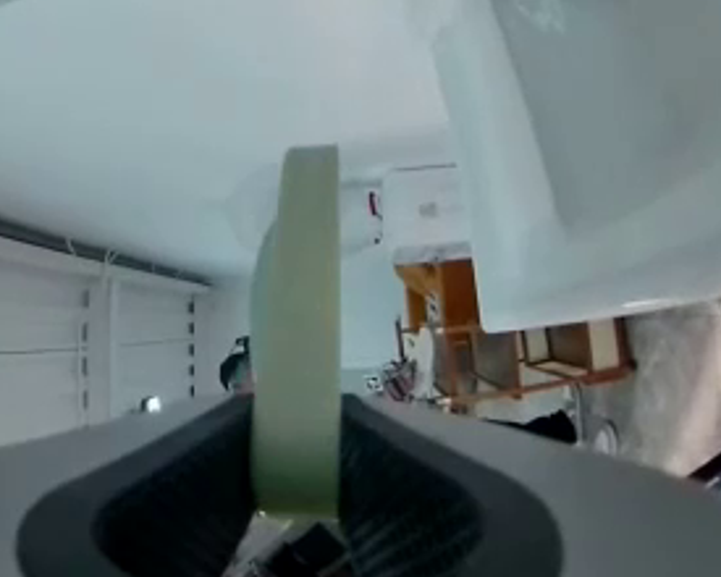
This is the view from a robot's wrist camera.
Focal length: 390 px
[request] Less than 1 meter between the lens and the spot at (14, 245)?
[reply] No
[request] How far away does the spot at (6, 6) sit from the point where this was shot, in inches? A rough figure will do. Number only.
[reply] 15
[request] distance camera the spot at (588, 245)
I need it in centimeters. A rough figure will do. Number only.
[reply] 32
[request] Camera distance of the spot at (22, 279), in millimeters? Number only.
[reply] 1901
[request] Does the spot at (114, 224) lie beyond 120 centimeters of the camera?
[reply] Yes
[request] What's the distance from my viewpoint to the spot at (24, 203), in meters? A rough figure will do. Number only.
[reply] 1.34
